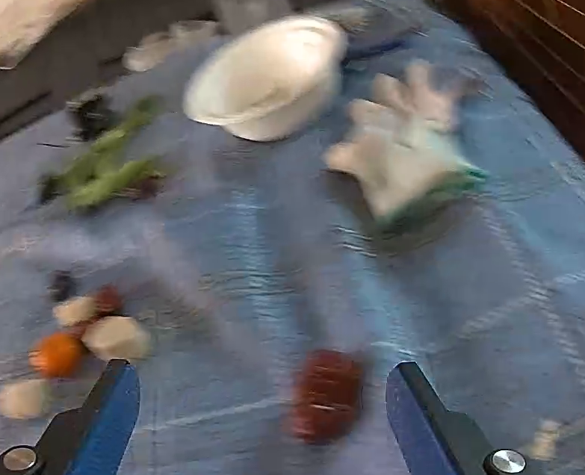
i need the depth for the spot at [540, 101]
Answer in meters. About 0.744 meters.
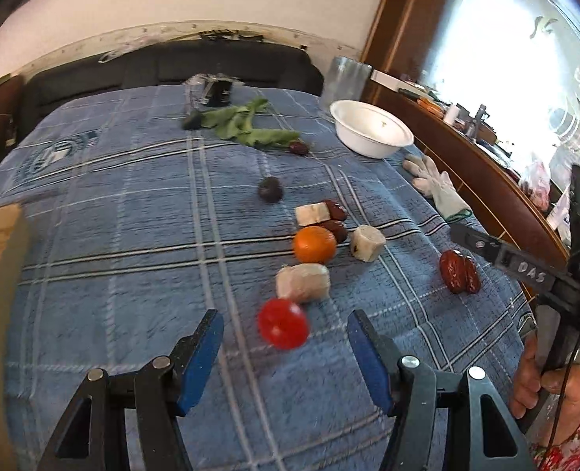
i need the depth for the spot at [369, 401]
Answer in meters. About 0.123 meters.
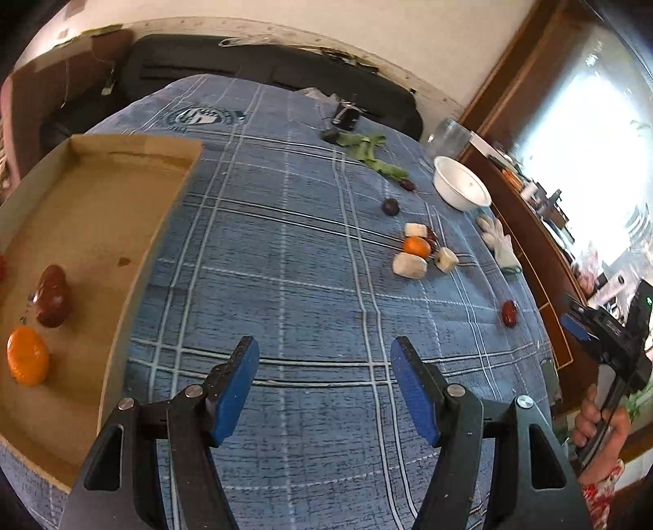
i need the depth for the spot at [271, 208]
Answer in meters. About 0.250 meters.
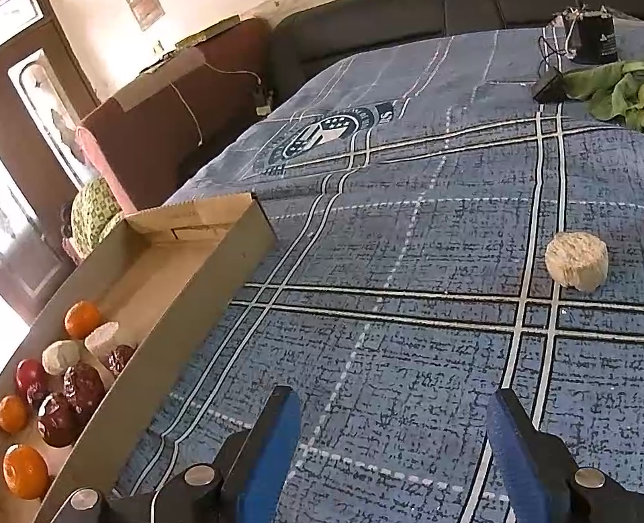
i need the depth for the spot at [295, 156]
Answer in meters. About 0.383 meters.
